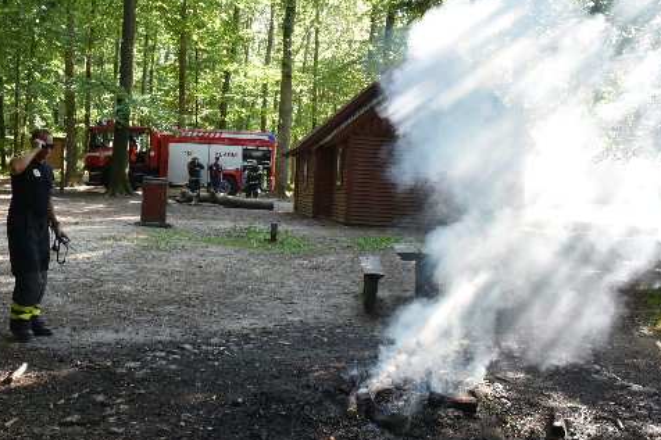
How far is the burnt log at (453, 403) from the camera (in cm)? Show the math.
Opposite edges: (429, 397), (478, 406)
Real size ≈ 35.6 cm
Size in pixels = √((478 − 429)² + (406 − 397)²) = 50 px
Focal length ≈ 600 px
Depth = focal length × real size / size in pixels = 600 × 35.6 / 50 = 427.2 cm
